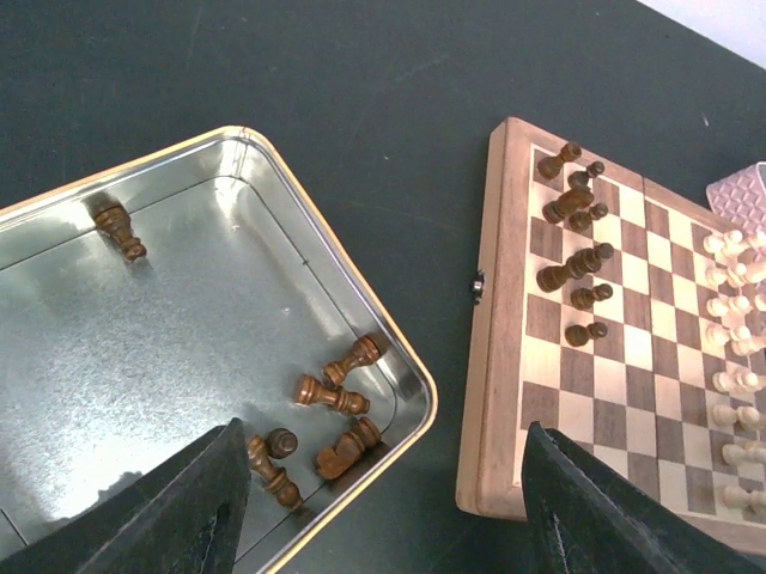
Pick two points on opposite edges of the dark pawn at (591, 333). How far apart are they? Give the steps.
Actual size ≈ 2.8 cm
Opposite edges: (565, 337), (606, 331)
Apparent size = √((606 - 565)² + (337 - 331)²) = 41 px
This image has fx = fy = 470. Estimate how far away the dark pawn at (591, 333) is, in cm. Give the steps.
Depth = focal length × actual size / apparent size = 470 × 2.8 / 41 = 32.1 cm
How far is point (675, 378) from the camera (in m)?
0.357
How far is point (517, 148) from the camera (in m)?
0.359
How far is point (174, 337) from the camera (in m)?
0.247
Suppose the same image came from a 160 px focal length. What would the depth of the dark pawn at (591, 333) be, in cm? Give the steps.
Depth = focal length × actual size / apparent size = 160 × 2.8 / 41 = 10.9 cm
